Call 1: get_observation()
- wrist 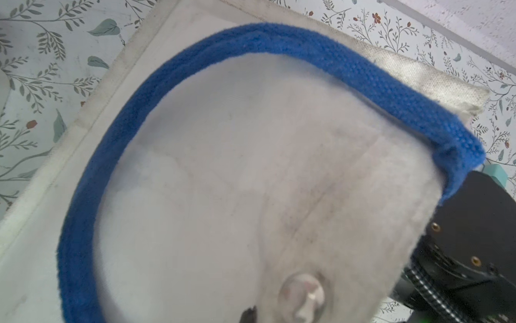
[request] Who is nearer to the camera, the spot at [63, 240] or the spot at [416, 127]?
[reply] The spot at [416, 127] is the nearer one.
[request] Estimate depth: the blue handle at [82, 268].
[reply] The blue handle at [82, 268] sits about 12.3 cm away.
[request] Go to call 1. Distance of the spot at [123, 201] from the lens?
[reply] Around 13.5 cm.
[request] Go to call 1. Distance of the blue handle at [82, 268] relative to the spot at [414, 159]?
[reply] Somewhere around 14.7 cm.
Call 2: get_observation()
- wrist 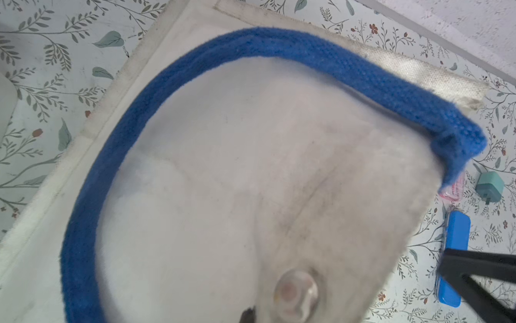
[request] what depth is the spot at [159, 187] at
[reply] I'd estimate 14.4 cm.
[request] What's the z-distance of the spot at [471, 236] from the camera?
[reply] I'd estimate 48.5 cm.
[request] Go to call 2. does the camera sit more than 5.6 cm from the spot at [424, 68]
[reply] Yes
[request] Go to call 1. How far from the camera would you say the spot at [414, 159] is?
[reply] I'd estimate 7.7 cm.
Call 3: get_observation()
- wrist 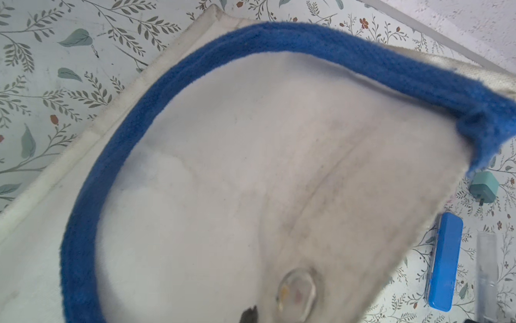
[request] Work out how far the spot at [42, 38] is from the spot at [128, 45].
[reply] Estimated: 8.0 cm.
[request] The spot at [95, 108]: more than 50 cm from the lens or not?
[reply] No
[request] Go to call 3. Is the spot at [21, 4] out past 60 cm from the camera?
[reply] No
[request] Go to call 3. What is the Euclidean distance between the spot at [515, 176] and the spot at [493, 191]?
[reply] Around 14.7 cm, point to point.
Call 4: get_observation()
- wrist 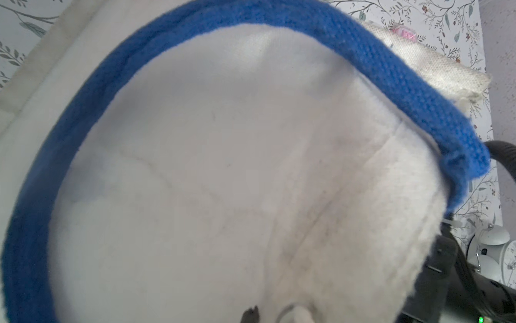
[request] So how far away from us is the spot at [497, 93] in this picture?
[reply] 61.8 cm.
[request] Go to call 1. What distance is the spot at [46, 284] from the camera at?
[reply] Depth: 13.7 cm.
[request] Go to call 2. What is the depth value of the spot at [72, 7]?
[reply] Estimated at 30.5 cm.
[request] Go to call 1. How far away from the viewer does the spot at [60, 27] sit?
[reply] Roughly 28.8 cm from the viewpoint.
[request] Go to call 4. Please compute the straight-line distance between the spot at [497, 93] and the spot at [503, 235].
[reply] The distance is about 35.7 cm.
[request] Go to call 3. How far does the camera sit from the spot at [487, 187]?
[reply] Around 47.5 cm.
